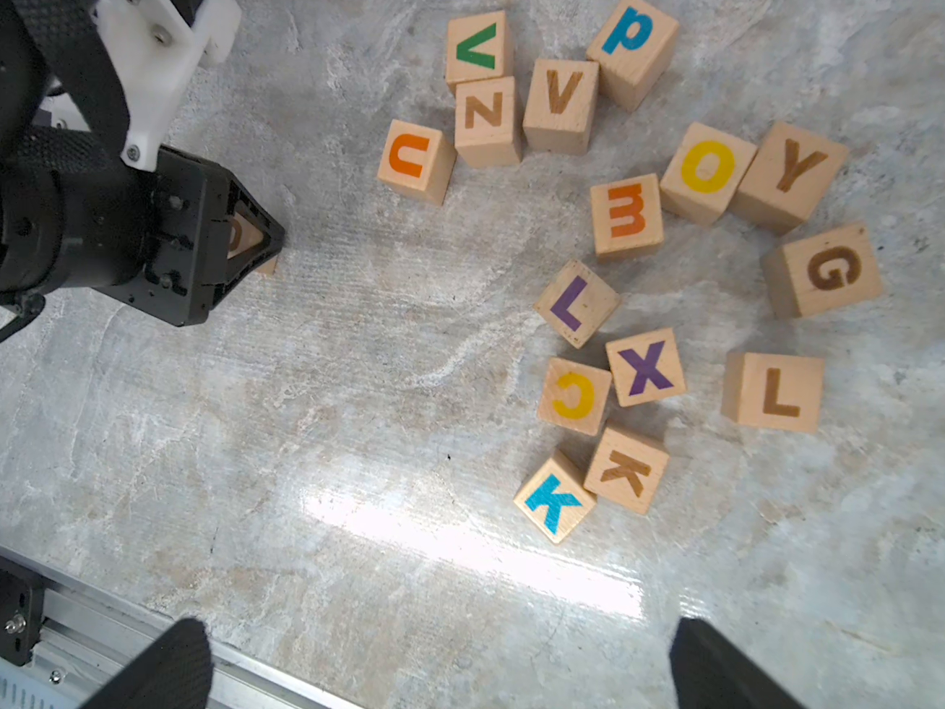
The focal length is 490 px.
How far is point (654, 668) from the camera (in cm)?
25.4
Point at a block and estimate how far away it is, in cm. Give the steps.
Pixel: (795, 166)
Endpoints: (753, 161), (821, 196)
Size in pixels = sqrt((821 - 753)^2 + (196 - 161)^2) = 76 px
Real size: about 3.0 cm
Depth = focal length * real size / size in pixels = 490 * 3.0 / 76 = 19.3 cm
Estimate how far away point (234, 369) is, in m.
0.327
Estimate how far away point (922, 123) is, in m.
0.213
